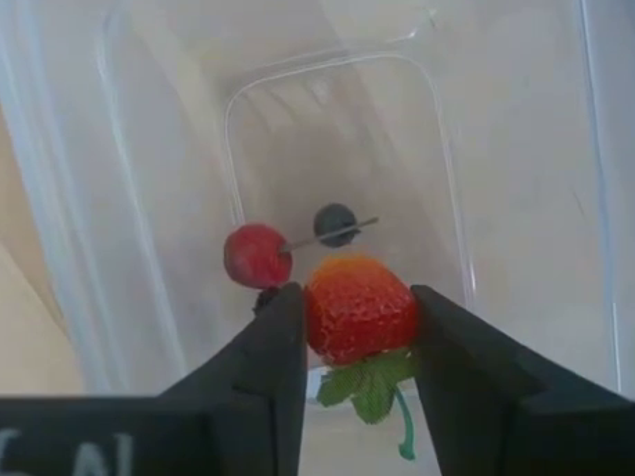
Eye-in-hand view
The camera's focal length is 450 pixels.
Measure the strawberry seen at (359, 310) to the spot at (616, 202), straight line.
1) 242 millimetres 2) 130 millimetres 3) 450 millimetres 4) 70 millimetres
2
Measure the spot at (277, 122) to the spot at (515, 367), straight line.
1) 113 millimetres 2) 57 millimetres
1
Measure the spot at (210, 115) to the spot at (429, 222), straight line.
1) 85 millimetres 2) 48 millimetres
1
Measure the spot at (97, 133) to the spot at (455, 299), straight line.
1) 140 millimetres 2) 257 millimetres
1
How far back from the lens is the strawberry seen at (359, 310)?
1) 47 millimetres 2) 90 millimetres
2
